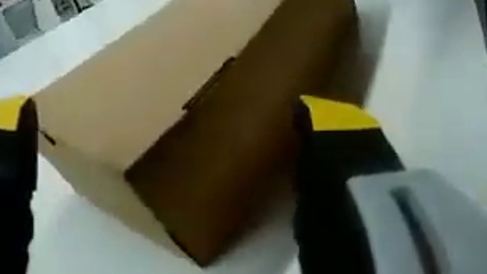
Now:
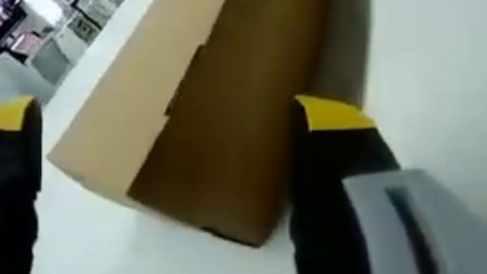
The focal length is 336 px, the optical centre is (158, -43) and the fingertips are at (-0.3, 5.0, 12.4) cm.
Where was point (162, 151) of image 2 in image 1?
[168, 144]
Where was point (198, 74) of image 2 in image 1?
[220, 82]
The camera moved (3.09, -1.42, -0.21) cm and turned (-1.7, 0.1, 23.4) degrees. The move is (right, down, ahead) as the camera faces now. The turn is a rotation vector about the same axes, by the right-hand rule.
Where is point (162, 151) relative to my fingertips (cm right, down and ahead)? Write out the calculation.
In image 1: (168, 144)
Lens distortion: too large to triangulate
Estimated depth ~ 12.9 cm
Right of the camera ~ 0.2 cm
Down from the camera ~ 8.5 cm
From the fingertips = (right, down, depth) - fingertips = (0.2, 8.5, 12.9) - (-0.3, 5.0, 12.4) = (0.5, 3.5, 0.5) cm
Between the fingers? no
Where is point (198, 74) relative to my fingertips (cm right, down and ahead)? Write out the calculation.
In image 1: (220, 82)
Lens distortion: too large to triangulate
Estimated depth ~ 15.7 cm
Right of the camera ~ 1.9 cm
Down from the camera ~ 5.7 cm
From the fingertips = (right, down, depth) - fingertips = (1.9, 5.7, 15.7) - (-0.3, 5.0, 12.4) = (2.2, 0.7, 3.3) cm
Between the fingers? no
